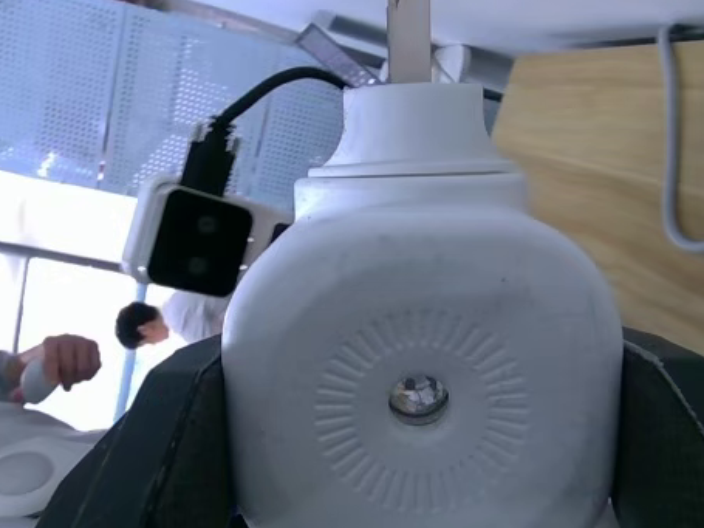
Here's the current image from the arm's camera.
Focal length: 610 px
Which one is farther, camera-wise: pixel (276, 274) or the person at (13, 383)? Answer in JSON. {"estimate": "person at (13, 383)"}
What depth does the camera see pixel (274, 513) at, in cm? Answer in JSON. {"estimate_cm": 8.7}
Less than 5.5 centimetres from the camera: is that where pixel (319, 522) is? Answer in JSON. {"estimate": false}
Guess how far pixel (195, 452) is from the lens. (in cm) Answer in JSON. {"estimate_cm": 7.2}
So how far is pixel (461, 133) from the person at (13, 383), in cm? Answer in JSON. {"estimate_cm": 110.0}
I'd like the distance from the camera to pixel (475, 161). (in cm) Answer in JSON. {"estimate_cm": 8.5}
